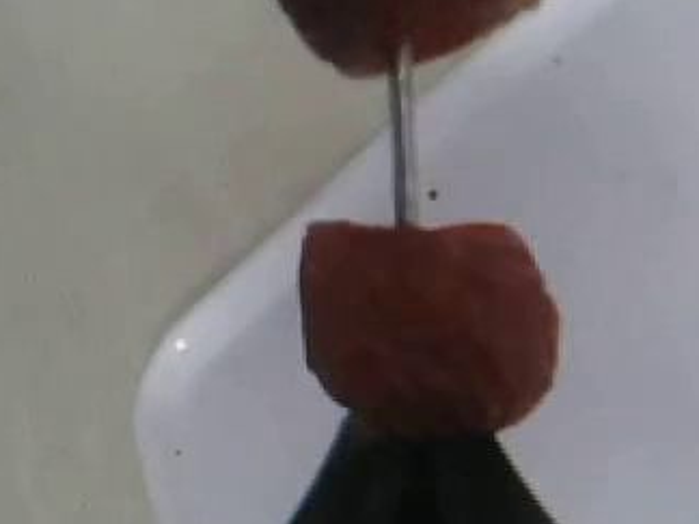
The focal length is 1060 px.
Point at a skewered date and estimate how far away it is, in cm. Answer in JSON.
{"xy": [432, 326], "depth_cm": 10.0}
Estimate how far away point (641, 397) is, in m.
0.263
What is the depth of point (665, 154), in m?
0.297
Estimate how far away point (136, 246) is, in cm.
43.4
